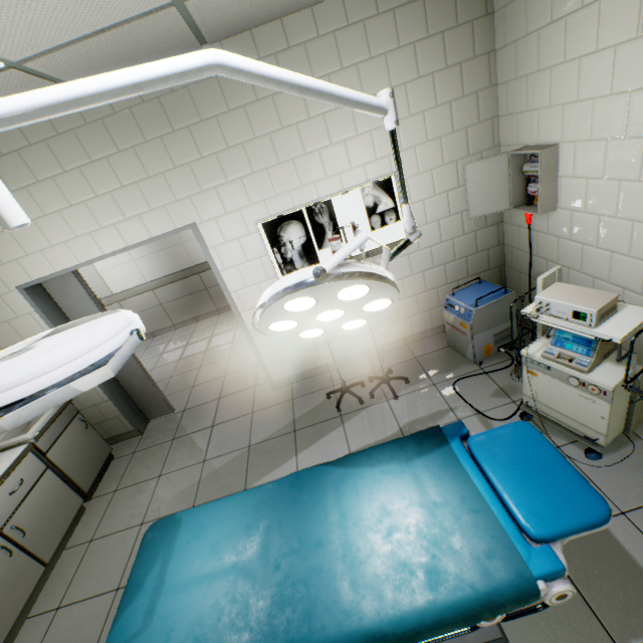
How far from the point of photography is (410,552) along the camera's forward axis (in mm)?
1313

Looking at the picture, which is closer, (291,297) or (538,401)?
(291,297)

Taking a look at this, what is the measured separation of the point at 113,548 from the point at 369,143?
426cm

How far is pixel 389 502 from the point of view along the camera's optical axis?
4.95 feet

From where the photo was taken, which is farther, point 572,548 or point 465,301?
point 465,301

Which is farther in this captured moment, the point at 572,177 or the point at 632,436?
the point at 572,177

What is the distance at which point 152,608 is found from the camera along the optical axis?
1431 millimetres

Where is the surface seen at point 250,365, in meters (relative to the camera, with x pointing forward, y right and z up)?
(4.71, -1.04, -0.64)

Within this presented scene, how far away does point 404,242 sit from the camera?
1.47 metres

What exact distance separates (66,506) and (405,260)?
4147mm

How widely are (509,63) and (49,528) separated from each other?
560 cm

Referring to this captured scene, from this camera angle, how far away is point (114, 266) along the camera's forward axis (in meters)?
6.22

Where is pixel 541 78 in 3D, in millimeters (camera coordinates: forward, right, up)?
(2408, 1644, 1817)

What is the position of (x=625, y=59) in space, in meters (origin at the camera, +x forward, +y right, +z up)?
(1.84, 1.74, 1.49)

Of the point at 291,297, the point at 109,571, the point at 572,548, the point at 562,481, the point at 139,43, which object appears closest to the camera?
the point at 291,297

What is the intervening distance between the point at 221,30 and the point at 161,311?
5.49 metres

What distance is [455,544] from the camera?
1.29 metres

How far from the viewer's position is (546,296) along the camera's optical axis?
204cm

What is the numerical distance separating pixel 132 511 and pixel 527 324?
14.8ft

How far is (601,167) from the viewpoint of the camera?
7.17 ft

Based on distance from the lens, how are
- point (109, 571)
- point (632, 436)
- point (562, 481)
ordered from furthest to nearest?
point (109, 571)
point (632, 436)
point (562, 481)

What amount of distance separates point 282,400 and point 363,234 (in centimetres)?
300

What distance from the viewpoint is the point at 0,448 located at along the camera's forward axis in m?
2.93
